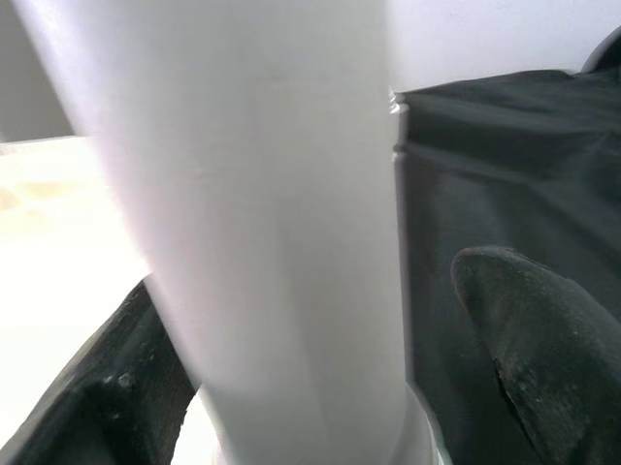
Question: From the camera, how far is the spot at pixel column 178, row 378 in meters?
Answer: 0.068 m

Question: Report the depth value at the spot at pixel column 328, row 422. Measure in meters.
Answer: 0.065 m

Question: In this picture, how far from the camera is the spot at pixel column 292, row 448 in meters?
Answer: 0.066 m

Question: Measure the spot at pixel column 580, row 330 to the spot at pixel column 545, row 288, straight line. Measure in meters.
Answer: 0.010 m

